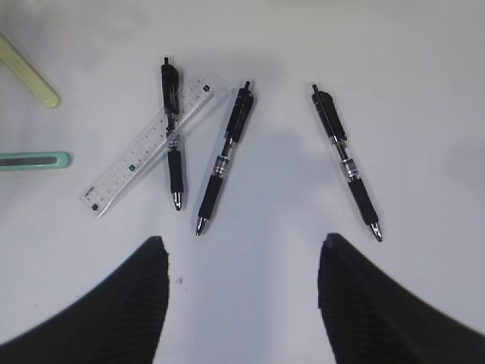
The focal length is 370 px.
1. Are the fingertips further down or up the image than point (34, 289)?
In the image, the fingertips appear further up.
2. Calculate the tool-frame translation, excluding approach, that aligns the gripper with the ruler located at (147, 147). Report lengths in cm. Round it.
You'd move 8 cm to the left and 5 cm down.
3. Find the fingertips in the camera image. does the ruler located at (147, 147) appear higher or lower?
In the camera image, the ruler located at (147, 147) appears higher than the fingertips.
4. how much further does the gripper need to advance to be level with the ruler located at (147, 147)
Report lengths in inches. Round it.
9 in forward.
